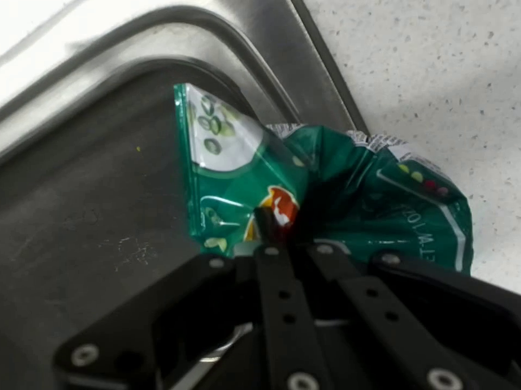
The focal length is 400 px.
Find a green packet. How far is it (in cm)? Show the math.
Location: (375, 199)
Edge pixels: (183, 163), (471, 237)
Size in the image = √((471 − 183)² + (237 − 163)²) = 297 px
True size ≈ 11.1 cm
Distance = focal length × true size ÷ size in the image = 400 × 11.1 ÷ 297 = 14.9 cm
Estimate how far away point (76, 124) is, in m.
0.354
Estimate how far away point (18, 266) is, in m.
0.427
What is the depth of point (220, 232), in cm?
15.8
